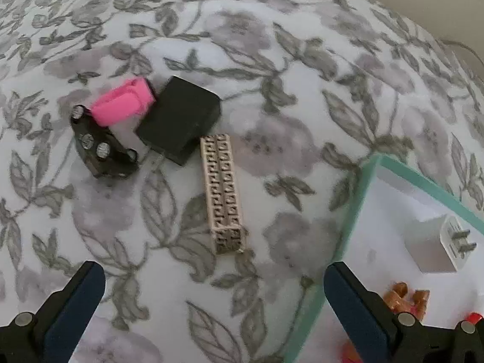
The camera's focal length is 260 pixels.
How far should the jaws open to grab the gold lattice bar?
about 2.0 cm
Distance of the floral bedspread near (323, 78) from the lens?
about 20.1 cm
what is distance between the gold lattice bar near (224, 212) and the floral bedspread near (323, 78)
about 14.9 cm
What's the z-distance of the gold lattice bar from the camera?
about 16.3 cm
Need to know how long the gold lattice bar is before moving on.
about 7.8 cm
